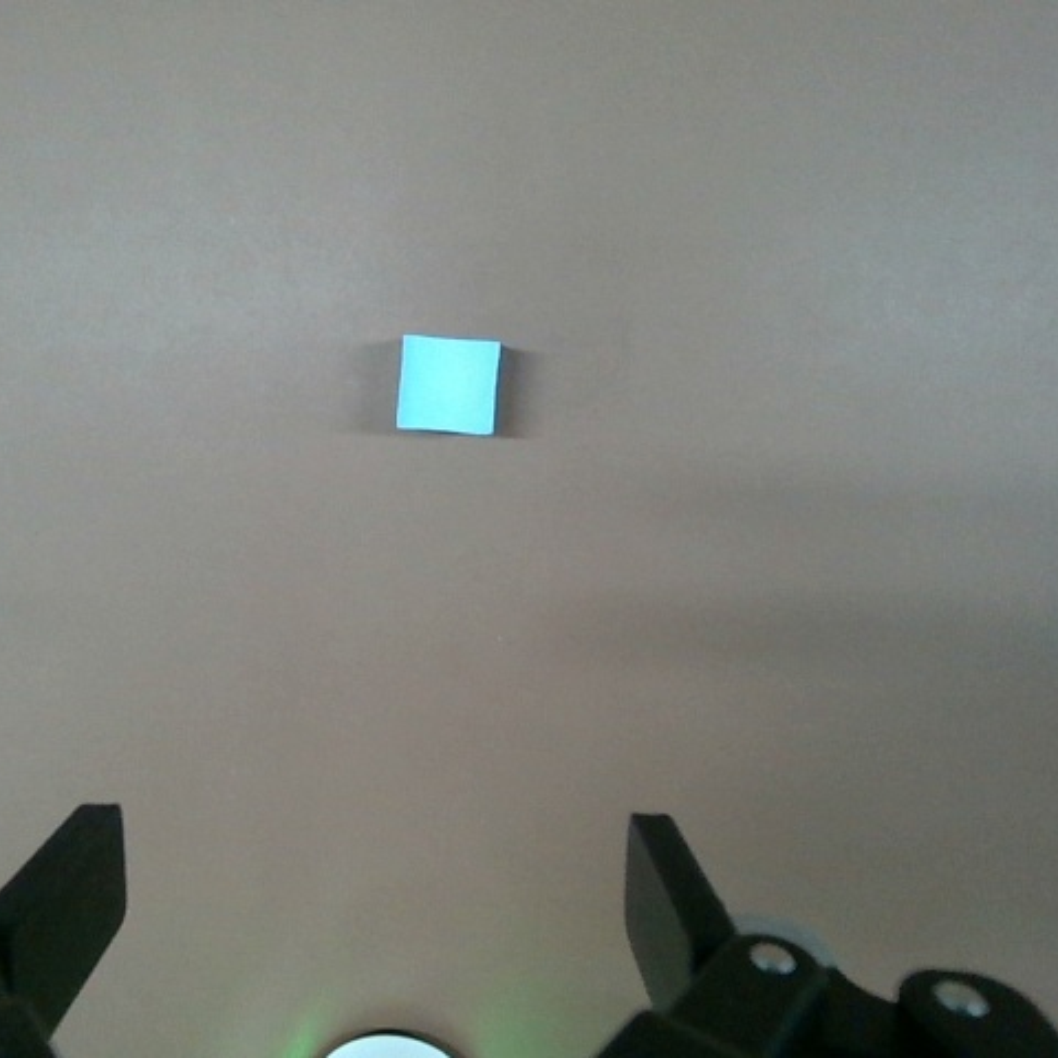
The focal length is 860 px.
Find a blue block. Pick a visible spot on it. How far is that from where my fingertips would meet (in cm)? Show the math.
Where the fingertips would meet: at (376, 861), depth ≈ 16.4 cm
Blue block: at (446, 373), depth ≈ 53.0 cm
Forward = object depth − fingertip depth = 53.0 − 16.4 = 36.6 cm
Right of the fingertips ≈ 2.0 cm
Down from the fingertips ≈ -16.4 cm
Distance = √(forward² + right² + down²) = √(36.6² + 2.0² + (-16.4)²) = 40.2 cm
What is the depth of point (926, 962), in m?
0.630
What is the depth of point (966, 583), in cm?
58.4
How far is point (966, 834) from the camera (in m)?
0.612
